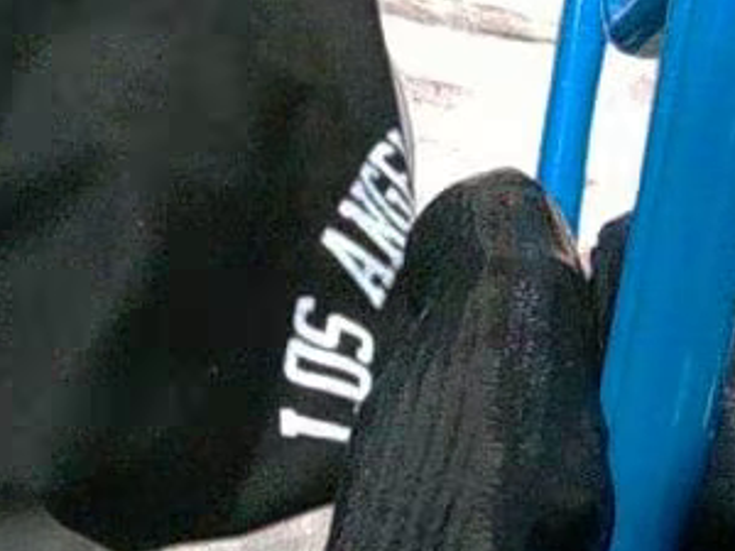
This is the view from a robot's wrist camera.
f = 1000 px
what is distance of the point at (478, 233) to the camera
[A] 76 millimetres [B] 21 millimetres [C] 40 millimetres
[A] 76 millimetres
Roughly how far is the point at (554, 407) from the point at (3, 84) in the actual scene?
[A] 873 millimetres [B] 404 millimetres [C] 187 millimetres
[C] 187 millimetres
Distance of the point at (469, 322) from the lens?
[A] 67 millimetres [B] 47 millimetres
[A] 67 millimetres
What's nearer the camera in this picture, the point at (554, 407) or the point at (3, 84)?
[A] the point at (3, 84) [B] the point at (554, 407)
[B] the point at (554, 407)
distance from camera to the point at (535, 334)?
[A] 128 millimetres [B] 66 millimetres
[B] 66 millimetres
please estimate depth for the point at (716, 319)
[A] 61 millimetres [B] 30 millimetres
[A] 61 millimetres
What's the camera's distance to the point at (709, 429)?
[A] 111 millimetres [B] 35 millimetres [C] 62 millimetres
[C] 62 millimetres
